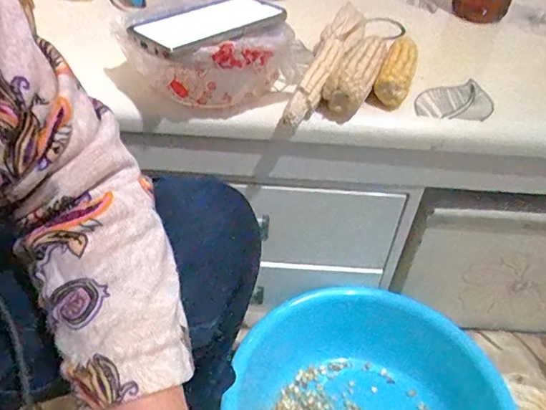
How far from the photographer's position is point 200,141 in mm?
558

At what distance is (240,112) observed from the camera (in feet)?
1.732

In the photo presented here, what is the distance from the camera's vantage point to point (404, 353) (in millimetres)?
723

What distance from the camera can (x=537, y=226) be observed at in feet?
2.171

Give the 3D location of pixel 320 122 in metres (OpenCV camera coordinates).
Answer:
(0.054, -0.095, 0.541)

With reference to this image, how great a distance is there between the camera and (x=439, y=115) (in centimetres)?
55.6

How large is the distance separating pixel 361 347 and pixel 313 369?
84 millimetres

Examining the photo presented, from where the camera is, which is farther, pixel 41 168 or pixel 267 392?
pixel 267 392

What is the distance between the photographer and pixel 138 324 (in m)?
0.265

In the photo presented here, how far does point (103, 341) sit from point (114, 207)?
0.255 feet

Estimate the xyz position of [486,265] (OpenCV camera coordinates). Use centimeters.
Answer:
(32.7, 9.2, 71.9)

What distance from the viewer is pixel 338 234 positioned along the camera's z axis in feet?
2.234

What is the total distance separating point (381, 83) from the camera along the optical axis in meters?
0.535

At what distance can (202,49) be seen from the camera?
1.527 ft

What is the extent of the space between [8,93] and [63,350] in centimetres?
14.5

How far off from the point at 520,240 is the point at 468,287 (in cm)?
12.9

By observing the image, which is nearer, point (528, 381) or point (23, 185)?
point (23, 185)

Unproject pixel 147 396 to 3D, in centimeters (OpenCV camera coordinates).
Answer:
(-6.8, 10.3, 25.3)

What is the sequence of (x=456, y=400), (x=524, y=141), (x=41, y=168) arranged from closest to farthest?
(x=41, y=168) < (x=524, y=141) < (x=456, y=400)

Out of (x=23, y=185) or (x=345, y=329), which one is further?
(x=345, y=329)

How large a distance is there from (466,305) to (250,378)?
0.383 meters

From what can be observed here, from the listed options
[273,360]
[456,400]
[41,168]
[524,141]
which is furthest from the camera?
[273,360]

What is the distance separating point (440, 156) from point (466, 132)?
0.131ft
